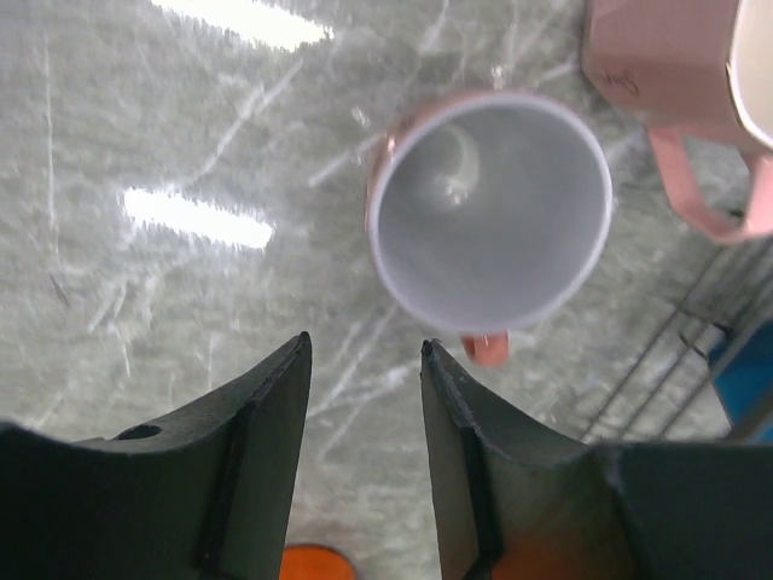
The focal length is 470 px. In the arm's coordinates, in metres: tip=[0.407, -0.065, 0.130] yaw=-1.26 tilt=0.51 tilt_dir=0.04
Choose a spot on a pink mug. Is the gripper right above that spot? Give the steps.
Pink mug: pixel (489, 204)
Going straight down, the gripper lands at: (344, 242)
Error right in the image ≈ 0.076 m
Error up in the image ≈ 0.022 m
Image right, in the arm's axes = (cos(yaw), sin(yaw)) = (cos(-1.26), sin(-1.26)) = (0.306, -0.952)
Image up, in the arm's axes = (-sin(yaw), cos(yaw)) = (0.952, 0.306)
Move = error right * image right + error up * image up = 0.076 * (0.306, -0.952) + 0.022 * (0.952, 0.306) = (0.044, -0.066) m
Goal = tip + move = (0.407, -0.065) + (0.044, -0.066) = (0.451, -0.131) m
Length of the move = sqrt(0.044^2 + (-0.066)^2) = 0.079 m
Lined up (within 0.02 m)? 0.079 >= 0.02, so no
